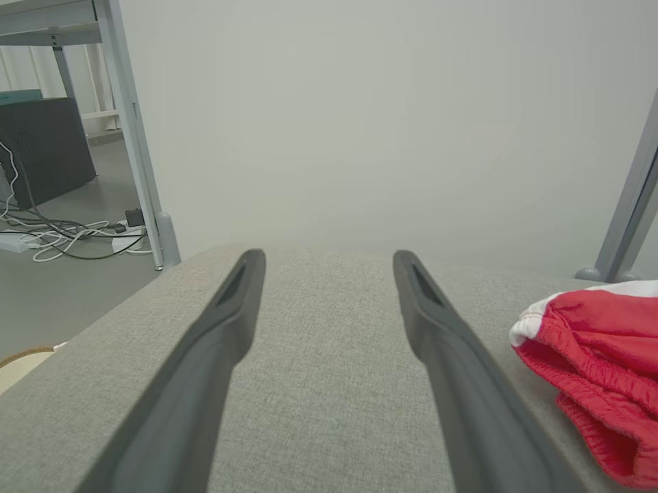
- further back: the spot at x=590, y=200 or the spot at x=419, y=449: spot at x=590, y=200
- the spot at x=443, y=365 camera depth (mm): 68
- the spot at x=191, y=38 range from camera (mm): 657
